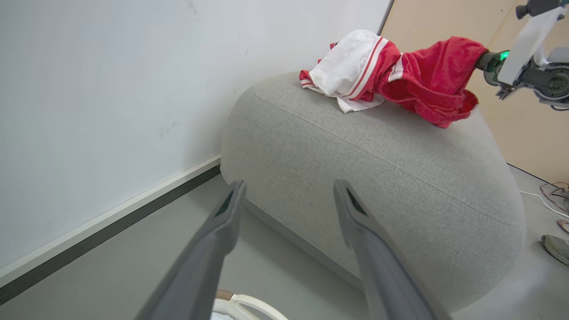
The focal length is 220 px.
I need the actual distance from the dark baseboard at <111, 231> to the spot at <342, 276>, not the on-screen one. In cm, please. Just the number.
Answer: 50.4
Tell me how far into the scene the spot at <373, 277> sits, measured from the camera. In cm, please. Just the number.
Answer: 6.3
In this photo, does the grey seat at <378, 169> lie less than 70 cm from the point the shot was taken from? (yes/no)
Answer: yes
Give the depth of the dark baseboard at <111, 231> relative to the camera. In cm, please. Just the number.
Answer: 45.5
